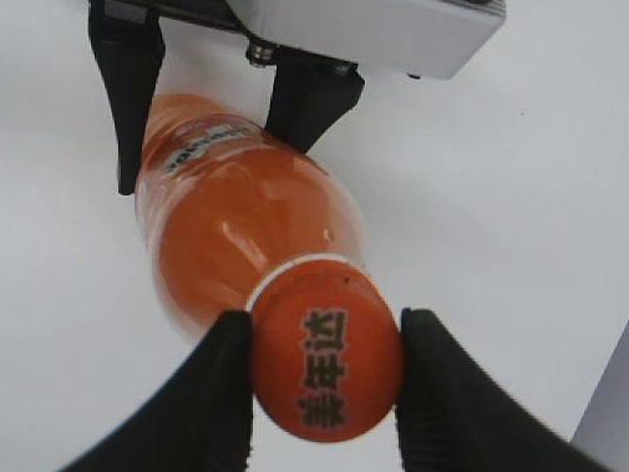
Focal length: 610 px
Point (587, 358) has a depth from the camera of 467 millimetres.
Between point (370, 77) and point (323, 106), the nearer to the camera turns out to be point (323, 106).
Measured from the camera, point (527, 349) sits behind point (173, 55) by 134 millimetres.
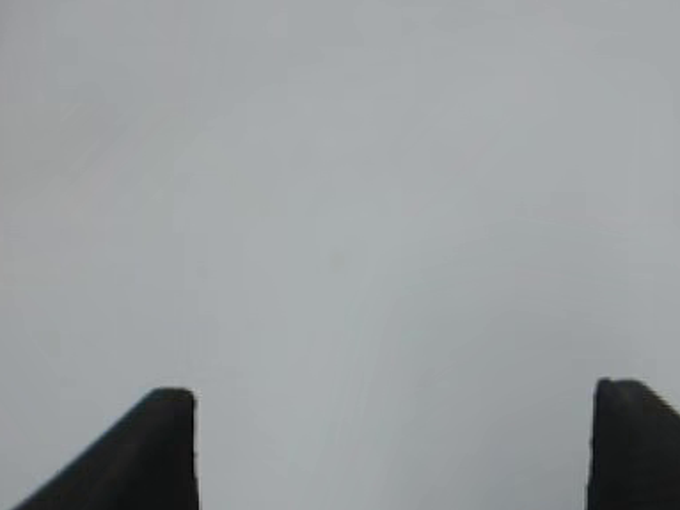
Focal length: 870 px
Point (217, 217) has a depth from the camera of 469 millimetres.
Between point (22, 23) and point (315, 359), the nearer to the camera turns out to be point (315, 359).
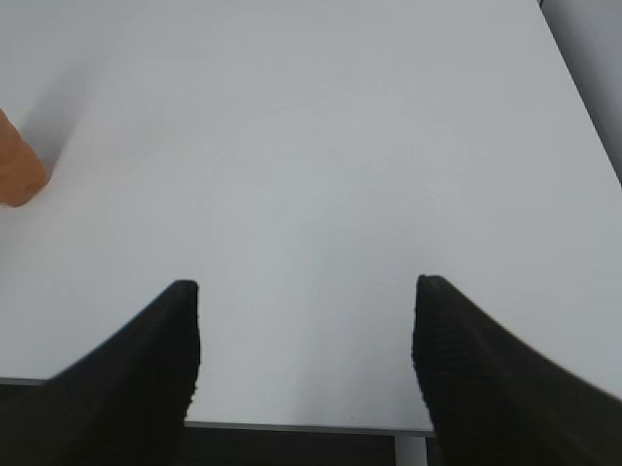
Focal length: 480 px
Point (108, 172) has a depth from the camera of 476 millimetres.
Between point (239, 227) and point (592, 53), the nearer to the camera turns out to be point (239, 227).
